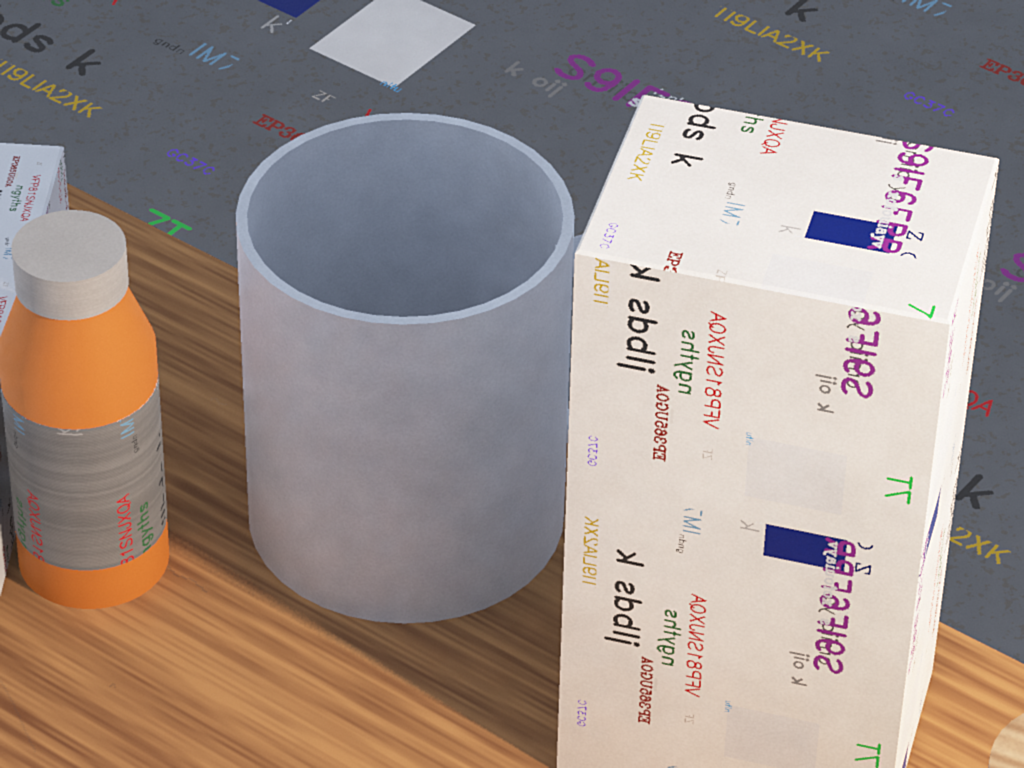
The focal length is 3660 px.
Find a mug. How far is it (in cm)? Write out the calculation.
Position in the image: (405, 409)
Opposite edges: (404, 113), (425, 621)
Span in pixels = sqrt((425 - 404)**2 + (621 - 113)**2) = 508 px
Real span ~ 14.1 cm
Depth = focal length * real span / span in pixels = 3660 * 14.1 / 508 = 101.6 cm
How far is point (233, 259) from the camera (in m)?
2.192
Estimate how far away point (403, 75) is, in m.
2.334
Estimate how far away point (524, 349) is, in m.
0.970
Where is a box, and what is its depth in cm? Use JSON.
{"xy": [764, 441], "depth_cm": 88.1}
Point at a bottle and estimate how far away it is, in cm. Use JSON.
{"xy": [82, 416], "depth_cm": 97.3}
